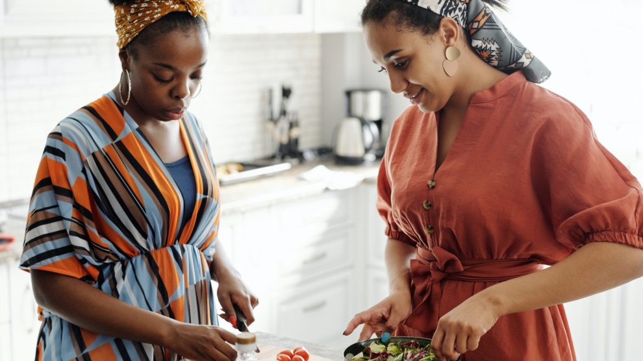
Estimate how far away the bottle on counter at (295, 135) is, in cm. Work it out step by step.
Opposite edges: (292, 112), (295, 157)
Physical size ≈ 25.2 cm
Size in pixels = √((295 - 292)² + (157 - 112)²) = 45 px
Focal length ≈ 780 px
Distance from the camera = focal length × physical size / size in pixels = 780 × 25.2 / 45 = 436.8 cm
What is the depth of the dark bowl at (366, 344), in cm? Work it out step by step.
Opposite edges: (343, 353), (430, 339)
Physical size ≈ 16.6 cm
Size in pixels = √((430 - 343)² + (353 - 339)²) = 88 px
Distance from the camera = focal length × physical size / size in pixels = 780 × 16.6 / 88 = 147.1 cm
